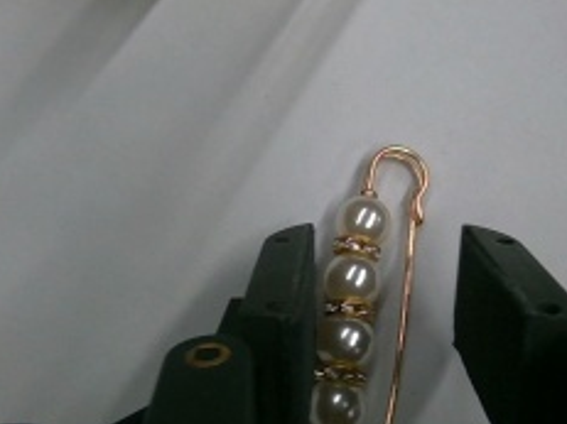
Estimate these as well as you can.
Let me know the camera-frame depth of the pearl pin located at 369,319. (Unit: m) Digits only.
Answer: 0.111
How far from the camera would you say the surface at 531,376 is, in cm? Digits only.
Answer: 6.8
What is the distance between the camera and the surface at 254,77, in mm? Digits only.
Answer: 135
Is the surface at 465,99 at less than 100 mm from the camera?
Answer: no
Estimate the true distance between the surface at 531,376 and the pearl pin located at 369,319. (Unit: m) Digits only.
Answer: 0.045
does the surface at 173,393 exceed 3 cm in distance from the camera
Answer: yes
